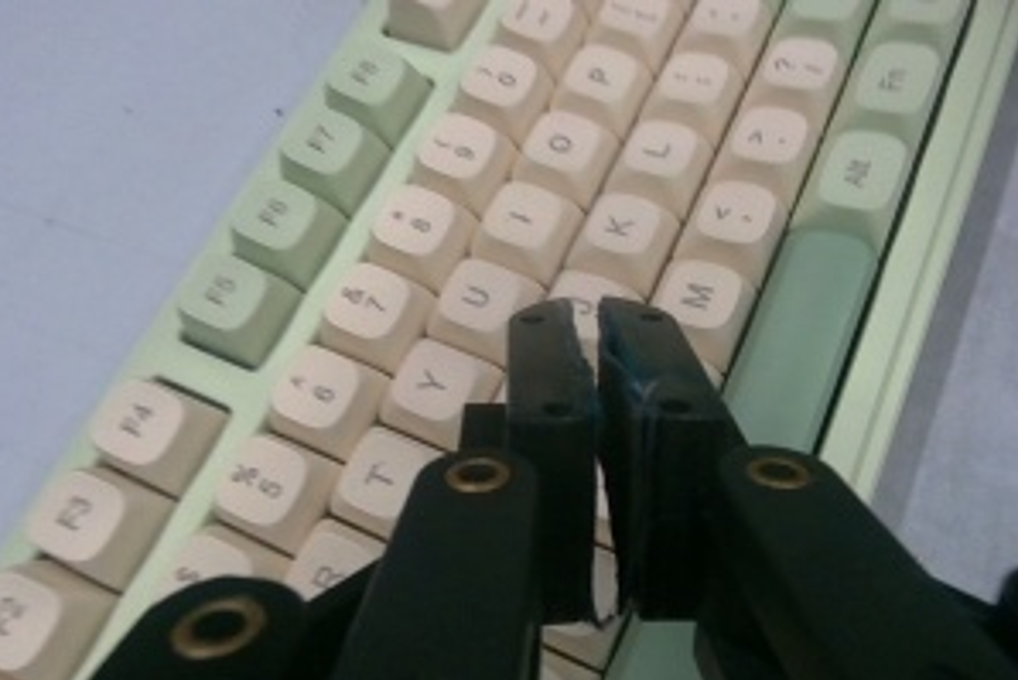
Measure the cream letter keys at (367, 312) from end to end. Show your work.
True size ~ 1.7 cm
Endpoints: (333, 298), (418, 334)
Apparent size = sqrt((418 - 333)**2 + (334 - 298)**2) = 92 px
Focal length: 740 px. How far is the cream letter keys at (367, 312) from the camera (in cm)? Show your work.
Distance = focal length * true size / apparent size = 740 * 1.7 / 92 = 13.7 cm
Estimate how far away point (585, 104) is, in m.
0.153
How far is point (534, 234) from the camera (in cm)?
14.3
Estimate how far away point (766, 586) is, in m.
0.066
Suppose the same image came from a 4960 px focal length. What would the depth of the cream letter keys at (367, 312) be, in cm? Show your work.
Distance = focal length * true size / apparent size = 4960 * 1.7 / 92 = 91.7 cm
